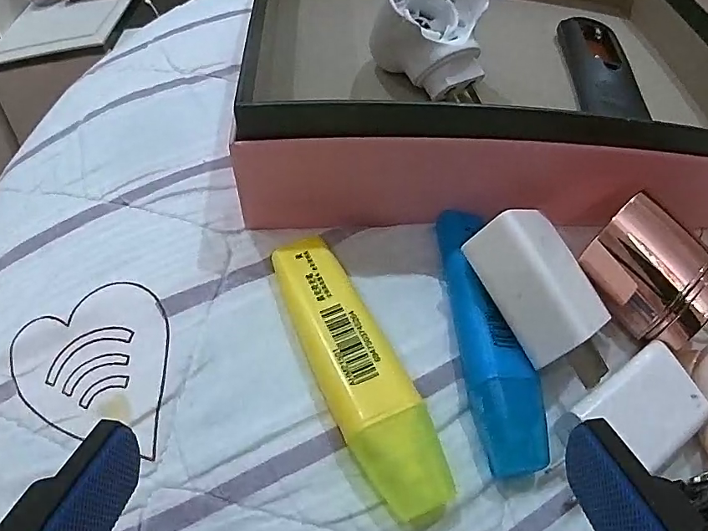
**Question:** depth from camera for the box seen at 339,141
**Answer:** 168 mm

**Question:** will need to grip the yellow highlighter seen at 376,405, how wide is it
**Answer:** 25 mm

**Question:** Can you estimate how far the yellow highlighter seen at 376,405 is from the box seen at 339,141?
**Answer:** 86 mm

